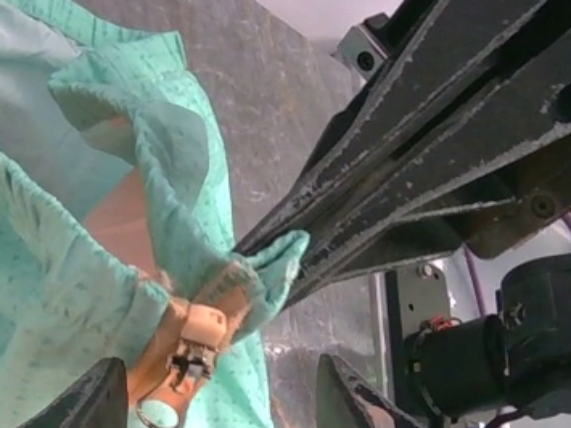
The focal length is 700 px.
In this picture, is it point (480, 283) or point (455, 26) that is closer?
point (455, 26)

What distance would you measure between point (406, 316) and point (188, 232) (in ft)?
1.26

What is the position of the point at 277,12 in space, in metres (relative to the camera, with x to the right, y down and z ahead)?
(-0.008, -0.166, 0.595)

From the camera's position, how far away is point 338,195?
0.493ft

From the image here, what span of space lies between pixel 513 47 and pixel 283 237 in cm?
6.2

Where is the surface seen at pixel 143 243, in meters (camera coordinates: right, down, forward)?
(-0.035, 0.007, 0.170)

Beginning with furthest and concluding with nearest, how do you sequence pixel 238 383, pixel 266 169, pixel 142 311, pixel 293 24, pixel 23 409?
pixel 293 24, pixel 266 169, pixel 238 383, pixel 23 409, pixel 142 311

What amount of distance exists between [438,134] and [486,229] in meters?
0.06

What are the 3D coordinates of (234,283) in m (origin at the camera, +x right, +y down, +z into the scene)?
(-0.011, 0.014, 0.141)

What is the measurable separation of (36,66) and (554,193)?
264mm

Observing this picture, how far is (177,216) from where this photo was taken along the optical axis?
0.512ft

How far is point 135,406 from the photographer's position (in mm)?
144

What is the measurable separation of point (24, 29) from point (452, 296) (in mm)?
389

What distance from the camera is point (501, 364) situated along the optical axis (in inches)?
17.56

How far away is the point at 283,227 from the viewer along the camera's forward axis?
0.491 ft

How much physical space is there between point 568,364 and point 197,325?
1.085ft

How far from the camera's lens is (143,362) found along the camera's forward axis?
5.54 inches

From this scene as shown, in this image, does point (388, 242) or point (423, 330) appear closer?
point (388, 242)

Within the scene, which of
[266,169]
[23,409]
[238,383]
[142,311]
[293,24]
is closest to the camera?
[142,311]

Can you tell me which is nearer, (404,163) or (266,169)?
(404,163)

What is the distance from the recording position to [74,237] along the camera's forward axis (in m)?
0.14

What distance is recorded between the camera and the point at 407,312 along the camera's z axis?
51.6cm

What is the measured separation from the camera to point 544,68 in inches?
5.79
